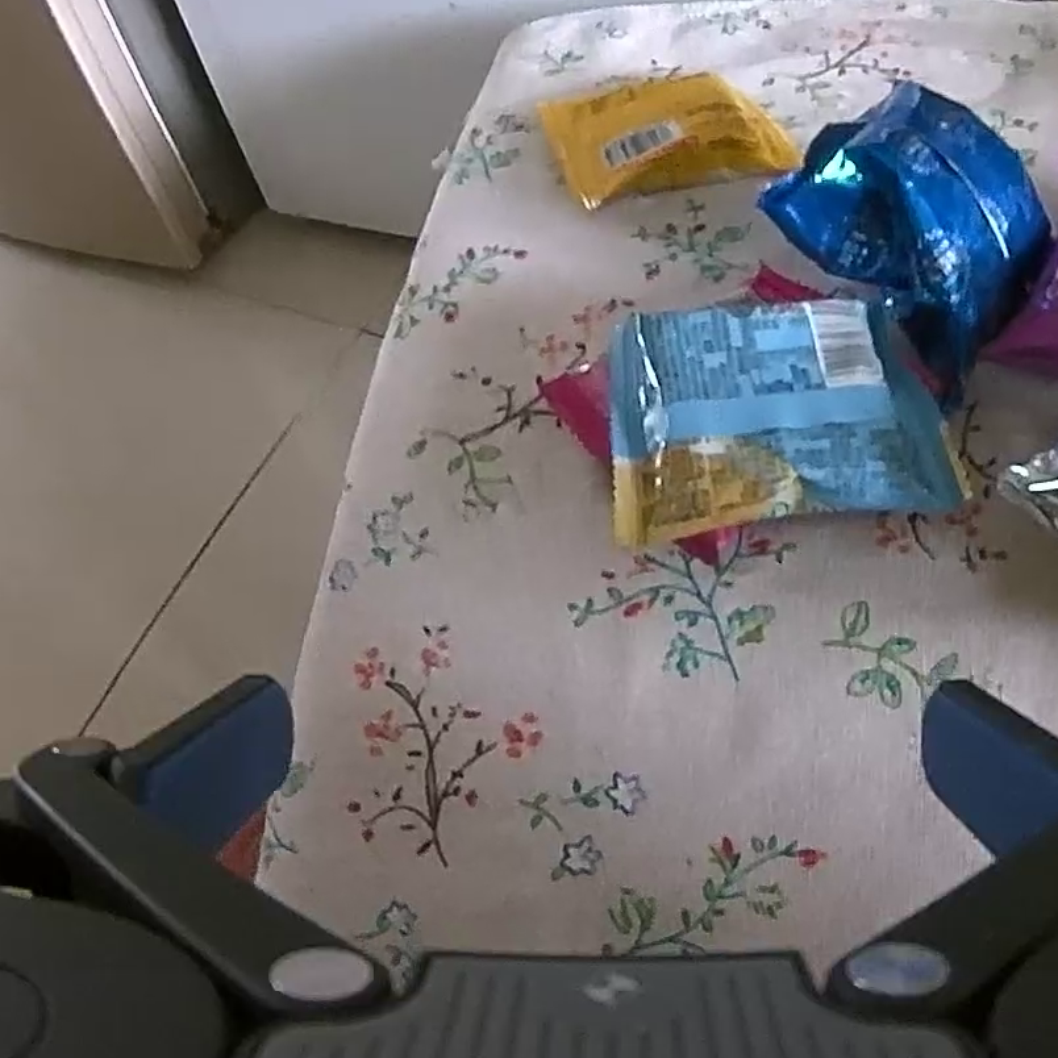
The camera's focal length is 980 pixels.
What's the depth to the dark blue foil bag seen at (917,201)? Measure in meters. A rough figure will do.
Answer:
0.24 m, roughly.
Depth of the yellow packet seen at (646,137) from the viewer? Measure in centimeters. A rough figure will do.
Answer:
The yellow packet seen at (646,137) sits about 33 cm away.
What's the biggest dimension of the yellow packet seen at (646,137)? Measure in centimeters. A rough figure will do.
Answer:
Around 8 cm long.
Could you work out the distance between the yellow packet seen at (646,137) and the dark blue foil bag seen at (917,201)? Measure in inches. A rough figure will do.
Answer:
It comes to 5 in.
